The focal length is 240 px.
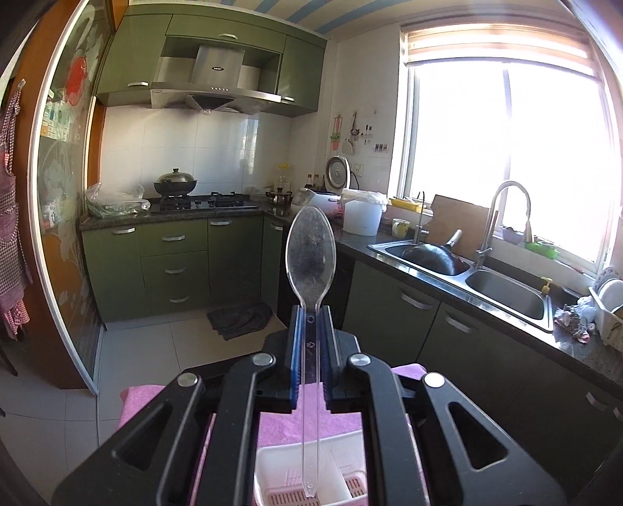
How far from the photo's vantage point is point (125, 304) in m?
1.242

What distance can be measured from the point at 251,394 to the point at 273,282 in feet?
5.205

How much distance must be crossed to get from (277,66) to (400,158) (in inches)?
46.82

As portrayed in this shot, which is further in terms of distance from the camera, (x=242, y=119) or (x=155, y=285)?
(x=242, y=119)

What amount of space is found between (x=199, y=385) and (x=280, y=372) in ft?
0.091

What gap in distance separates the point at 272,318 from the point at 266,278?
30.4 cm

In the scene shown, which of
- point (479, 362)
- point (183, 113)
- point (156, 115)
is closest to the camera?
point (479, 362)

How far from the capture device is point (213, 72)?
48.99 inches

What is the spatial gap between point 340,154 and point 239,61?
110.3 centimetres

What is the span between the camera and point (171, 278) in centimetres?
139.4

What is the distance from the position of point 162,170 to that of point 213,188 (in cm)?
48.2

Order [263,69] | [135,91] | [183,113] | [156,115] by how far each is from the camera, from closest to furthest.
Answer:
[135,91] → [156,115] → [183,113] → [263,69]

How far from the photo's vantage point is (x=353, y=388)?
0.069 meters

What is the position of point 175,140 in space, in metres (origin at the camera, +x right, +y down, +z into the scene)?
(-1.060, -0.909, 1.524)

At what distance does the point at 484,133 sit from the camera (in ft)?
3.126

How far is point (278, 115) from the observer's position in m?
1.941

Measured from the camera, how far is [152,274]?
1.308 m

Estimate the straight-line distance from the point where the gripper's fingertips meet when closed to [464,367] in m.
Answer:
0.734

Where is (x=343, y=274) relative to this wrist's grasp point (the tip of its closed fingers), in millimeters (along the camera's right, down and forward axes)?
(151, 50, 901)

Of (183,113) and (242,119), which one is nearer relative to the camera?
(183,113)

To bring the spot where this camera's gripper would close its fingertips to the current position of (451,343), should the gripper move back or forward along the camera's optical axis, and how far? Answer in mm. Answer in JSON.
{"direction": "forward", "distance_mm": 491}

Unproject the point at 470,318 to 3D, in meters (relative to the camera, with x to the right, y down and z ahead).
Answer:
(0.473, 0.183, 0.565)

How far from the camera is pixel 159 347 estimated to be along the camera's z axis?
1.236 m

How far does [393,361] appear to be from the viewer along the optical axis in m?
0.835

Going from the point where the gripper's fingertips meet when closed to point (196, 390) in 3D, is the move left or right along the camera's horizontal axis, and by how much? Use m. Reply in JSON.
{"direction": "left", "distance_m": 0.035}

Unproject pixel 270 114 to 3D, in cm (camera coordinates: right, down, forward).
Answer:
(-35.5, -129.2, 190.1)

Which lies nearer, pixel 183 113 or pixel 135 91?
pixel 135 91
